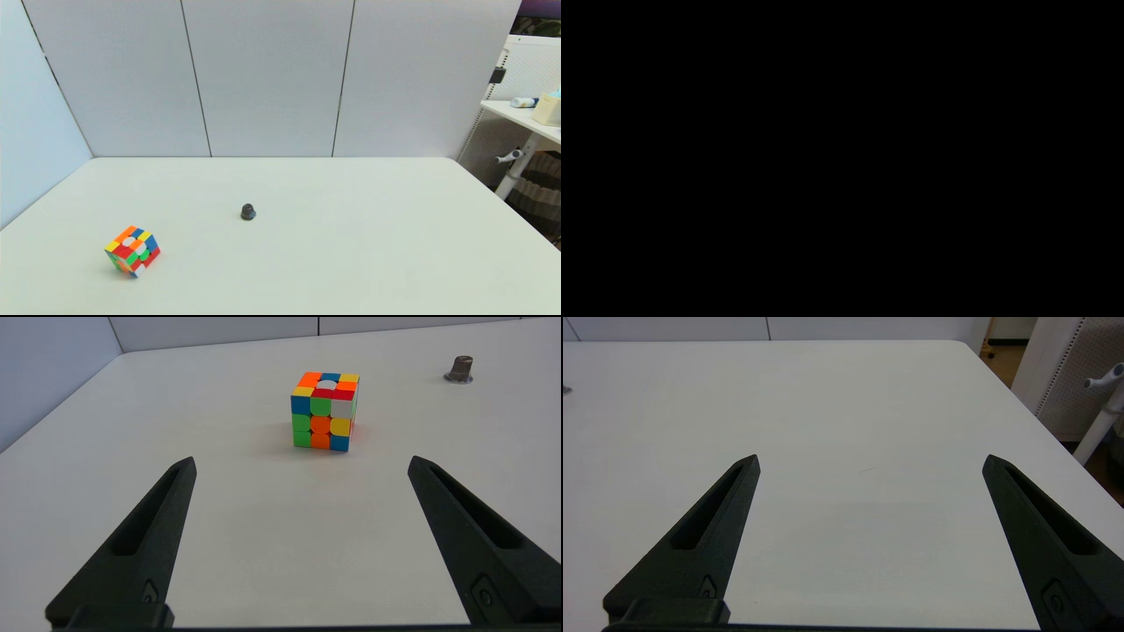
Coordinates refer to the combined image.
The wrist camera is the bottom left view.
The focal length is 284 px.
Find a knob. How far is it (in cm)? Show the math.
Location: (459, 369)
Edges: (458, 356), (458, 383)
Apparent size = 383 − 356 = 27 px
Real size ≈ 3.5 cm
Distance = focal length × real size ÷ apparent size = 284 × 3.5 ÷ 27 = 36.8 cm
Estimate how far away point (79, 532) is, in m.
0.227
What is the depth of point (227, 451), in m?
0.296
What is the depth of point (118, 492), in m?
0.261
